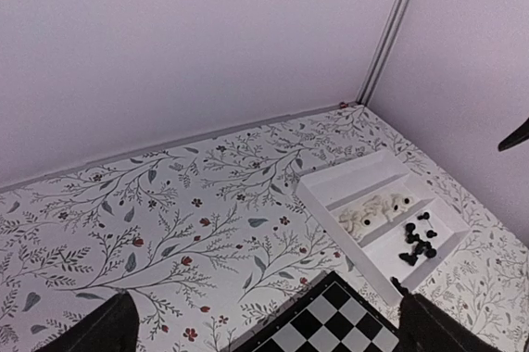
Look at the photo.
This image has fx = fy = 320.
(1) How far do I shift left or right to line up with the black-and-grey checked chessboard at (330, 338)?
Solution: Right: 3 in
(2) Check the wrist cam and decide if the hand goes up or down to aim at the black-and-grey checked chessboard at (330, 338).
Solution: Down
(3) What distance is the black-and-grey checked chessboard at (330, 338) from the camera at?
Solution: Approximately 13 in
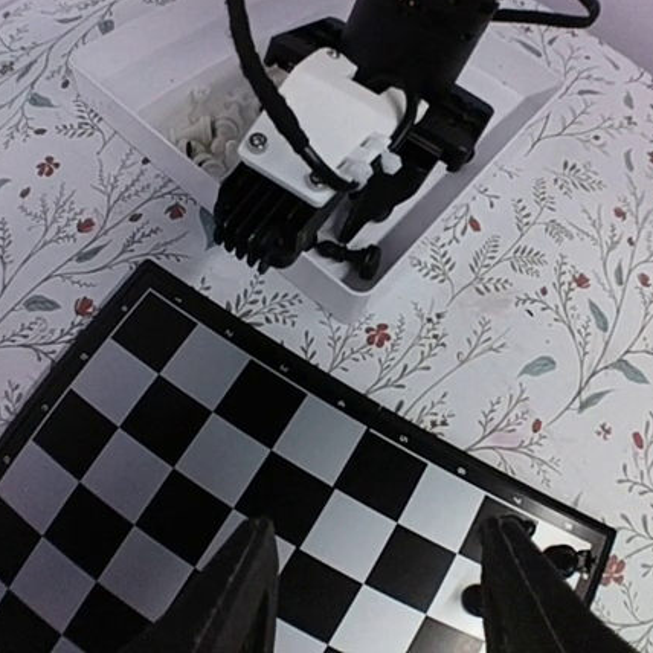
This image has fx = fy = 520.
(4) How far do I shift left or right to line up with the white tray at (136, 73)?
Solution: Left: 7 in
(5) Check the wrist cam and decide if the hand goes up or down to aim at the white tray at (136, 73).
Solution: Up
(6) What distance is the black-and-grey checked chessboard at (174, 427) from the camera at?
Solution: Approximately 8 in
